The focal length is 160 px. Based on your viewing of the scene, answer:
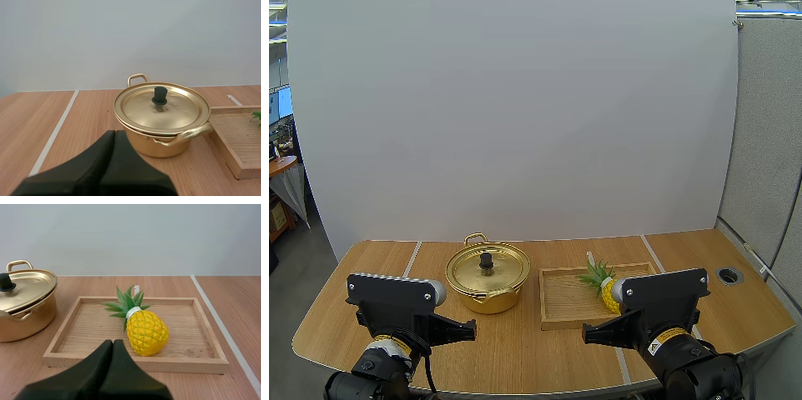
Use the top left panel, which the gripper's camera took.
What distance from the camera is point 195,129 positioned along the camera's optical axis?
0.659ft

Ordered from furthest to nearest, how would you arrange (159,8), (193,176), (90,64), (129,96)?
(90,64) > (159,8) > (129,96) > (193,176)

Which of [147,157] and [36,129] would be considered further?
[36,129]

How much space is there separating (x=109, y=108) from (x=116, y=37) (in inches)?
7.54

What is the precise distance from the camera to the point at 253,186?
0.23 m

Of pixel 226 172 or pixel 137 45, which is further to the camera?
pixel 137 45

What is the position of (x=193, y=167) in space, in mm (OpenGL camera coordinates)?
(98, -115, -259)

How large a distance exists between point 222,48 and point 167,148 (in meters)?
0.36

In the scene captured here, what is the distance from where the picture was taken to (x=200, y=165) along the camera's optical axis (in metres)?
0.26

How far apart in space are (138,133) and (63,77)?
346 millimetres

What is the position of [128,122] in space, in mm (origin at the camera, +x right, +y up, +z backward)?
(-7, -39, -248)

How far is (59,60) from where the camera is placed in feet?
1.48

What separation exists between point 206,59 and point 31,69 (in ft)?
1.70

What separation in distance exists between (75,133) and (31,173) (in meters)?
0.10

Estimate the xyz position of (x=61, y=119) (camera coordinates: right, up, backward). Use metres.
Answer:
(-0.170, -0.051, -0.376)

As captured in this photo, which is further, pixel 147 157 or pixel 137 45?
pixel 137 45

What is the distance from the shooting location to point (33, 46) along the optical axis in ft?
1.41

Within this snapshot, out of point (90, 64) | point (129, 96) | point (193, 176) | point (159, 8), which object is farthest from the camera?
point (90, 64)

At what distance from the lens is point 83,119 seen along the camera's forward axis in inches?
14.76

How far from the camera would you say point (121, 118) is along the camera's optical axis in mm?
257

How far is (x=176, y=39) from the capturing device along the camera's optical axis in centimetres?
43.4

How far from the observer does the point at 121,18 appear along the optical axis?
400mm

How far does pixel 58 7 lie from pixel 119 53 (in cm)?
18.5
